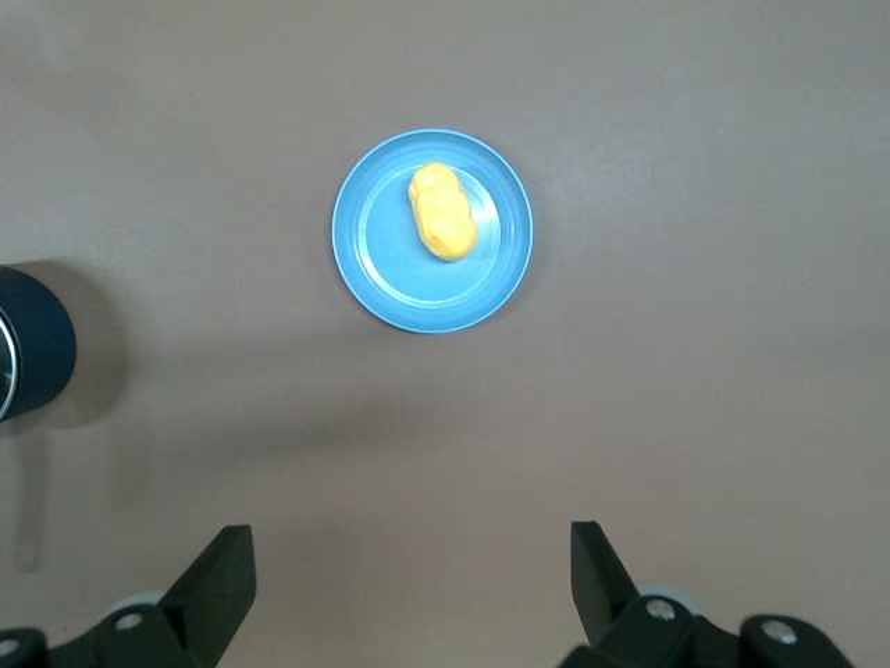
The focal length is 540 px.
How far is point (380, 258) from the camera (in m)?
0.547
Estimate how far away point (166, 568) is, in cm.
59.5
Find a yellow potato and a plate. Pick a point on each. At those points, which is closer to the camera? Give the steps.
Yellow potato: pixel (440, 205), depth ≈ 50.1 cm
Plate: pixel (422, 292), depth ≈ 55.2 cm
Compare the depths: 50.1 < 55.2
Closer: yellow potato
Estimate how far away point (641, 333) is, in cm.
56.3
